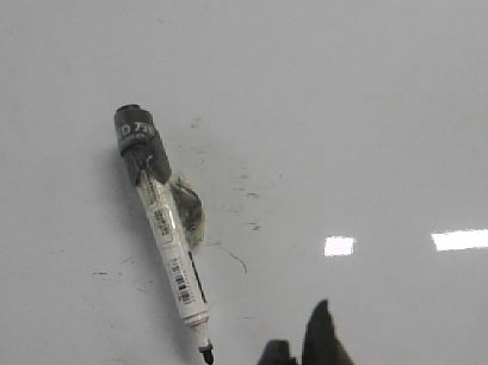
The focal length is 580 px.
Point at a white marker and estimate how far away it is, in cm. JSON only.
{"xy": [140, 142], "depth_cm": 29.2}
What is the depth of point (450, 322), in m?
0.324
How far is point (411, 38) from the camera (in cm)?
33.2
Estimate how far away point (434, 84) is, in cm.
33.1
